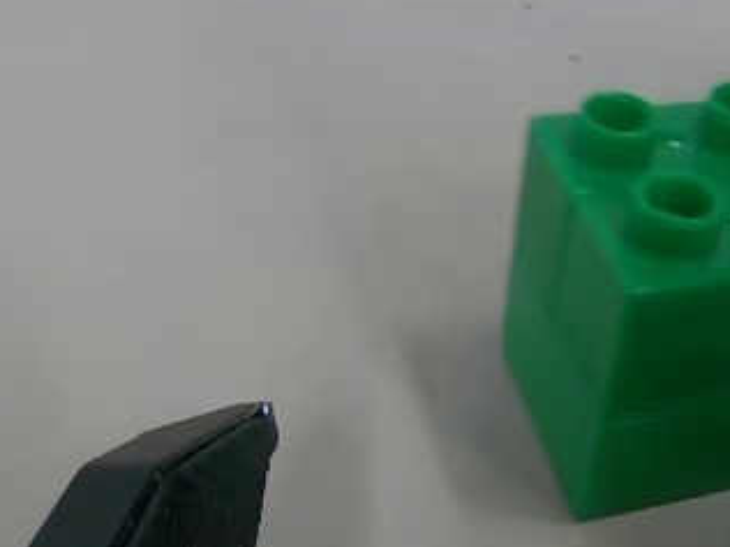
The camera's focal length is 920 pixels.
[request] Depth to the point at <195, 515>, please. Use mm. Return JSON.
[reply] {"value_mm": 77}
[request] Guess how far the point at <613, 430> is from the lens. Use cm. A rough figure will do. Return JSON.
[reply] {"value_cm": 10}
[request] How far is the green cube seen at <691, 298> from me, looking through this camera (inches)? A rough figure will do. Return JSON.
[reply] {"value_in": 4}
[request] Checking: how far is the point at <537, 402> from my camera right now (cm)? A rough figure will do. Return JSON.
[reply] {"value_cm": 12}
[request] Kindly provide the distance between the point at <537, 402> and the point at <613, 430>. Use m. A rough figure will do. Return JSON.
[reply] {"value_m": 0.02}
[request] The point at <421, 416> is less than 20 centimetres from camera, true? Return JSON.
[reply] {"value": true}
